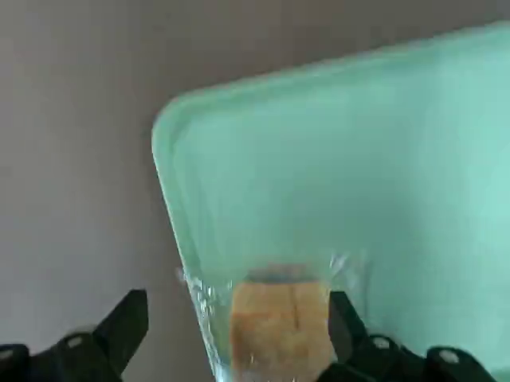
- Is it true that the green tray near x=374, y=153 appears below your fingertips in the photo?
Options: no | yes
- no
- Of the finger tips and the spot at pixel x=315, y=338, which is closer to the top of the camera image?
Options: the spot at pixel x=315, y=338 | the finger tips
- the finger tips
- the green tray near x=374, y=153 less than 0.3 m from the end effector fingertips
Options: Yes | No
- Yes
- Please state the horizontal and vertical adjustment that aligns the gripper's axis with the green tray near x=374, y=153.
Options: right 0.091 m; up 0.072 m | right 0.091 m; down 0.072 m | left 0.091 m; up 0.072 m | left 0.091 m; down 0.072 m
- right 0.091 m; up 0.072 m
